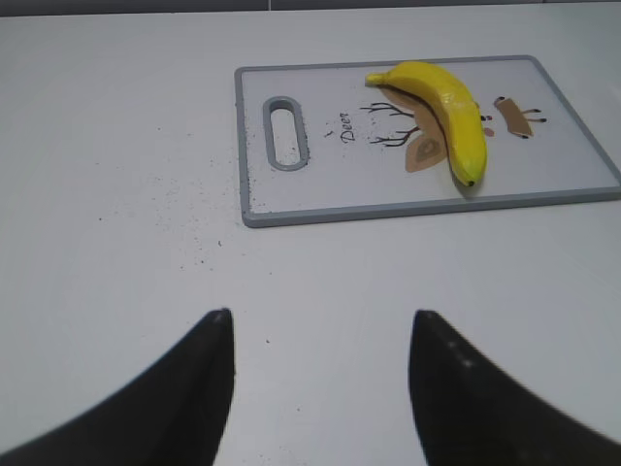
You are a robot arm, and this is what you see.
fingertip approach offset of the cutting board near (359,154): 362 mm
L/R offset from the gripper to the banana near (423,80): 111 mm to the right
the banana near (423,80) vert. offset from the gripper axis, wrist cam: 34 mm up
gripper lateral delta to the cutting board near (359,154): 42 mm to the right
